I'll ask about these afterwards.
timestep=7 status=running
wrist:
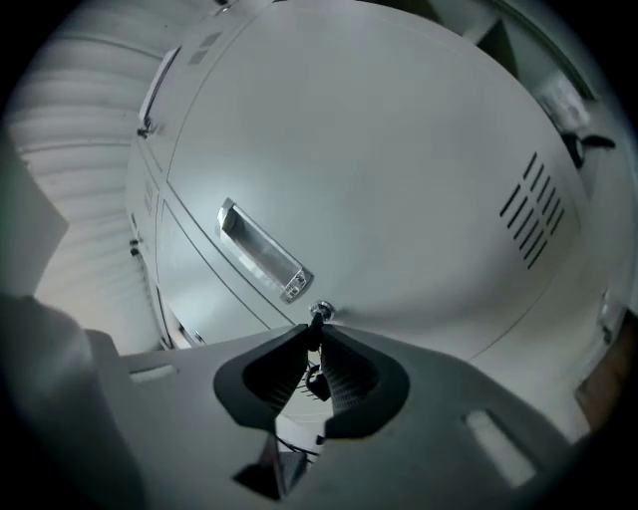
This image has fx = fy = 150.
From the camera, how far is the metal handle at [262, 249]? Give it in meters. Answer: Looks like 0.122 m.
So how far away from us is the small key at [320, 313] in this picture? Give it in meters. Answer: I'd say 0.113 m.
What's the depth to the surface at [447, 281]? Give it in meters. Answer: Around 0.083 m.
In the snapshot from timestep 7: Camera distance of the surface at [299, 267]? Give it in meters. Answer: It's roughly 0.116 m from the lens.
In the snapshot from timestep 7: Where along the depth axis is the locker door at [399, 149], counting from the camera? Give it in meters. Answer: It's roughly 0.072 m from the lens.
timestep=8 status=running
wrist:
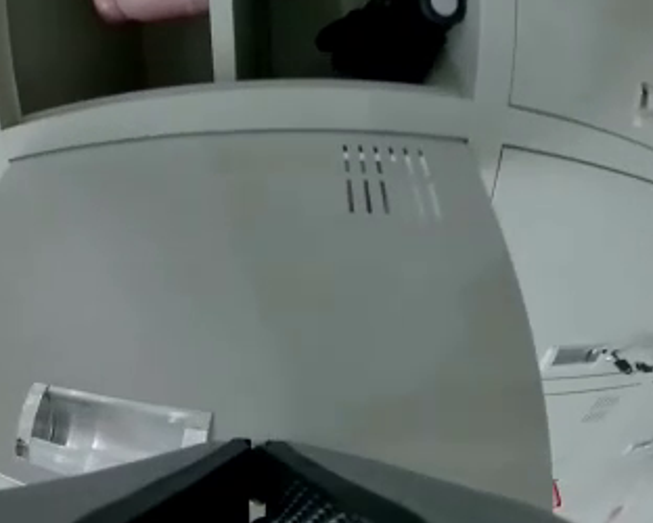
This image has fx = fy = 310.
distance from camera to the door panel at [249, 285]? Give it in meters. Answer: Roughly 0.152 m from the viewpoint.
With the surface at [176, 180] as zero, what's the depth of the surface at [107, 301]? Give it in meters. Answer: Estimated -0.051 m.
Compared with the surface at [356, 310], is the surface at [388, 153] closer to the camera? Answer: No
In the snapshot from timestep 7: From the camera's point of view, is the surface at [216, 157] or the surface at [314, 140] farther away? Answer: The surface at [216, 157] is the farther one.
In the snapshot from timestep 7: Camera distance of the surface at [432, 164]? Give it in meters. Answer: Estimated at 0.068 m.
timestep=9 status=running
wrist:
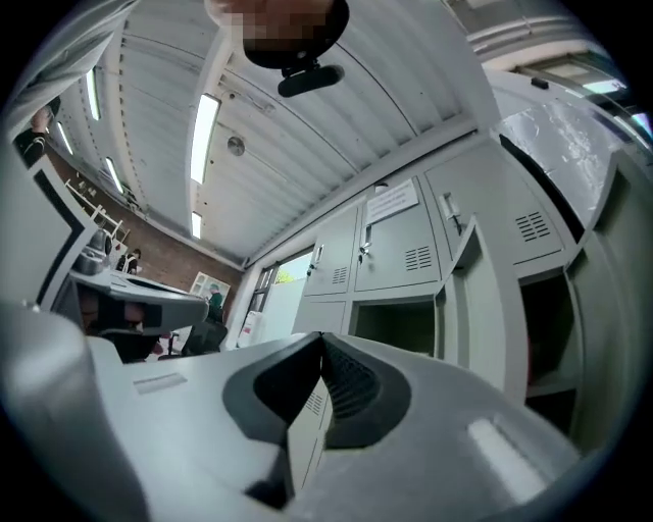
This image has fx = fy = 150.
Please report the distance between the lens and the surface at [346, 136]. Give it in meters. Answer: It's roughly 1.237 m from the lens.
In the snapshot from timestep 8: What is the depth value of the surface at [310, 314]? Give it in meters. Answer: Its depth is about 0.149 m.
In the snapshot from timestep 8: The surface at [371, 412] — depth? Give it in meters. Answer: Roughly 0.131 m.
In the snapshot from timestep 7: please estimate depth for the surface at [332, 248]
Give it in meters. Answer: I'd estimate 0.104 m.
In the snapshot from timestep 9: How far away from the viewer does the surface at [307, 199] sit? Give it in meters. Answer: 2.061 m or so.
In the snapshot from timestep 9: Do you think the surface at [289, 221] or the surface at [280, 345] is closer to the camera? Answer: That would be the surface at [280, 345].
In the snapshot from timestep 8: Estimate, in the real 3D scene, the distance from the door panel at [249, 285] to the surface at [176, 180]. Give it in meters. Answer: Looks like 0.096 m.
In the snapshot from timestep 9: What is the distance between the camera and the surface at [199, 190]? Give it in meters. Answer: Looks like 2.149 m.
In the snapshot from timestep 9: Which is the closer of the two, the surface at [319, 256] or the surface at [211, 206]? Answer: It looks like the surface at [319, 256] is nearer.
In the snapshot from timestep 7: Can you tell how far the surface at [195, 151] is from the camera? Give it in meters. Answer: That's 0.120 m.
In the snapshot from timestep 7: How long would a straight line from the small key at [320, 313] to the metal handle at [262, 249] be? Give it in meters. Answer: Best guess: 0.070 m.
